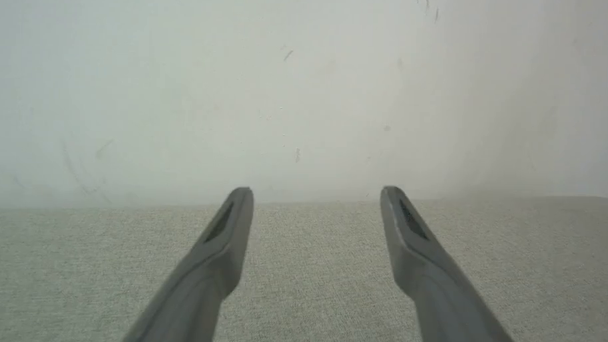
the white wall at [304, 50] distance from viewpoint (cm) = 37.0
